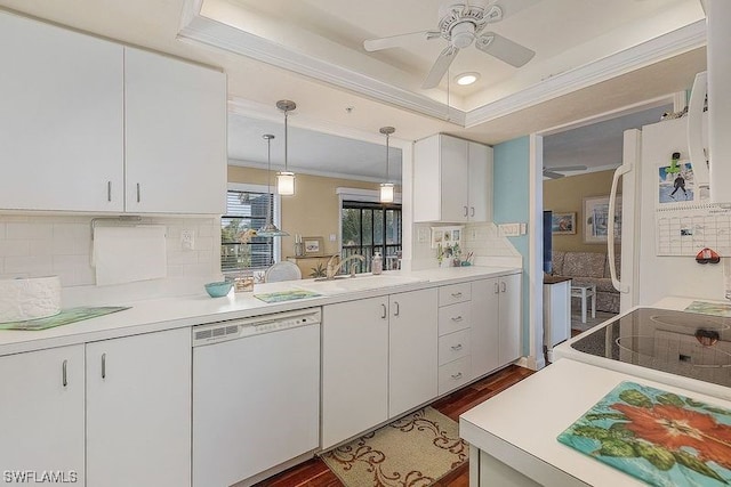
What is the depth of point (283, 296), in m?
1.865
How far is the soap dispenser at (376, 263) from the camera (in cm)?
285.2
